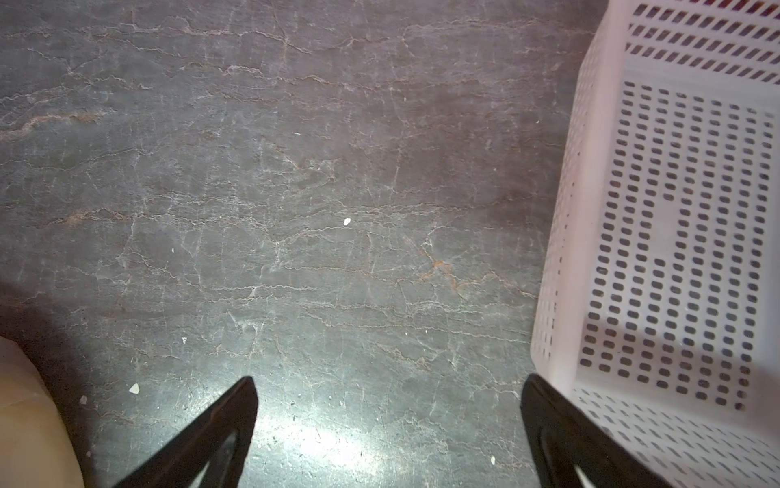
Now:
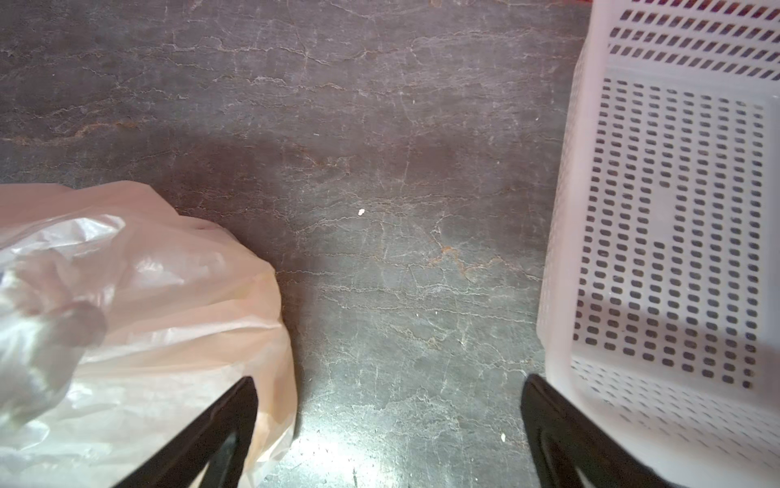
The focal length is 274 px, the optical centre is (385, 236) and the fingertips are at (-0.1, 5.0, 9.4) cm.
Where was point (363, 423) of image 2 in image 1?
[348, 447]
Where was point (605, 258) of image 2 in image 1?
[603, 276]
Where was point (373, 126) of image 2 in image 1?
[360, 126]
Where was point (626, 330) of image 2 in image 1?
[622, 351]
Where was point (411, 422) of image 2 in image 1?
[398, 446]
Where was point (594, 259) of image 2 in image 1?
[593, 277]
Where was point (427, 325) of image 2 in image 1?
[416, 344]
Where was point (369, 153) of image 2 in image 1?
[356, 156]
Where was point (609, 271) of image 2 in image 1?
[608, 289]
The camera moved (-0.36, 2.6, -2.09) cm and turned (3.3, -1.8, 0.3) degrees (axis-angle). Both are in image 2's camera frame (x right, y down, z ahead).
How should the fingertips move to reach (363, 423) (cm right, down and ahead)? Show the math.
Match in image 1: (348, 447)
Lens distortion: small
Corrected for the turn = (348, 447) rotated by (-3.3, 1.8, -0.3) degrees = (356, 473)
Parallax in y = 473 - 423 = 50 px
Pixels from centre = 473 - 236 = 237 px
Depth = (focal length · move down - pixels from centre · move ahead) / parallax = (274 · 2.6 - 237 · (-2.09)) / 50 = (712.4 - (-495.33)) / 50 = 1207.73 / 50 = 24.2 cm
Right of the camera ≈ -2.0 cm
Down from the camera ≈ 15.5 cm
From the fingertips = (right, down, depth) - fingertips = (-2.0, 15.5, 24.2) - (-0.1, 5.0, 9.4) = (-1.9, 10.5, 14.8) cm
Would the fingertips close on that exact spot? no
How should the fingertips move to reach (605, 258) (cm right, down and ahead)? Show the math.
Match in image 1: (603, 276)
Lens distortion: small
Corrected for the turn = (603, 276) rotated by (-3.3, 1.8, -0.3) degrees = (620, 292)
Parallax in y = 292 - 258 = 34 px
Pixels from centre = 292 - 236 = 56 px
Depth = (focal length · move down - pixels from centre · move ahead) / parallax = (274 · 2.6 - 56 · (-2.09)) / 34 = (712.4 - (-117.04)) / 34 = 829.44 / 34 = 24.4 cm
Right of the camera ≈ 19.6 cm
Down from the camera ≈ 1.8 cm
From the fingertips = (right, down, depth) - fingertips = (19.6, 1.8, 24.4) - (-0.1, 5.0, 9.4) = (19.7, -3.2, 15.0) cm
Would the fingertips close on that exact spot? no
